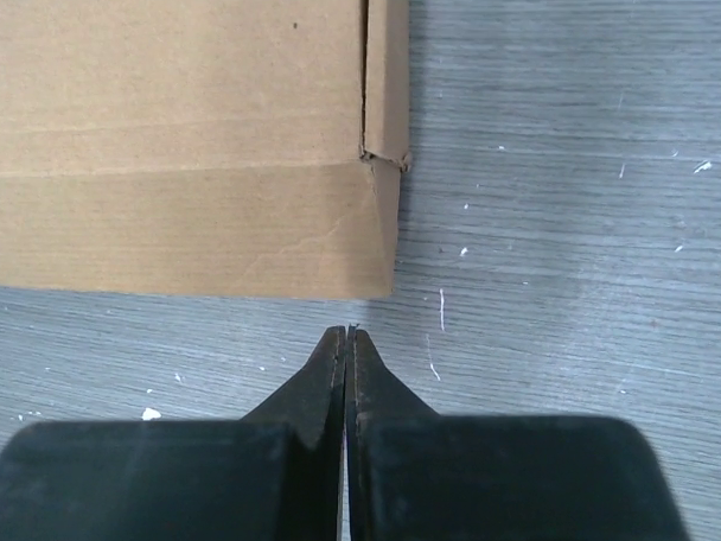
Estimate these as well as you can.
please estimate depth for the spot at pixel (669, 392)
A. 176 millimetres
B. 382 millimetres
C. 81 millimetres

A

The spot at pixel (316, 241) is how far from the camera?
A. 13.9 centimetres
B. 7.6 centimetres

A

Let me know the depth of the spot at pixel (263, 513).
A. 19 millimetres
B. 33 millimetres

B

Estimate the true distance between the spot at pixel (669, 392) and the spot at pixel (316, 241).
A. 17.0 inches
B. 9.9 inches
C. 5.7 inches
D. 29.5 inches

C

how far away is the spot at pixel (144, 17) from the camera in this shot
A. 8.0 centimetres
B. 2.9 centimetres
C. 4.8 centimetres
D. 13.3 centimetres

D

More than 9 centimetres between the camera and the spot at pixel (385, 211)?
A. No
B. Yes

B

